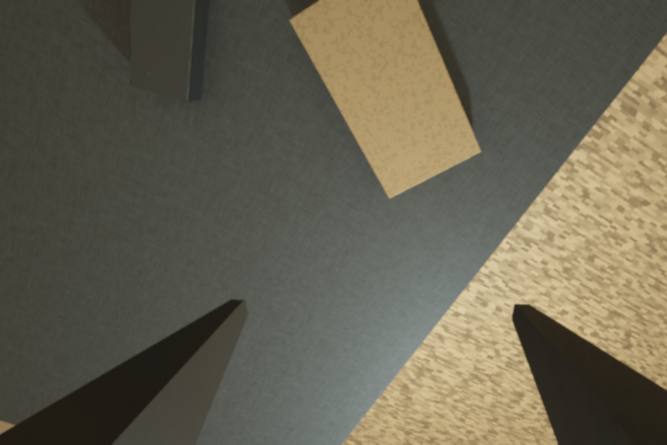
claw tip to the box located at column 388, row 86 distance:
24cm.
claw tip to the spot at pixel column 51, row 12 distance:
39cm.
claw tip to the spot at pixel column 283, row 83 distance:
28cm.
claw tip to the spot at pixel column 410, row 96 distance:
24cm.
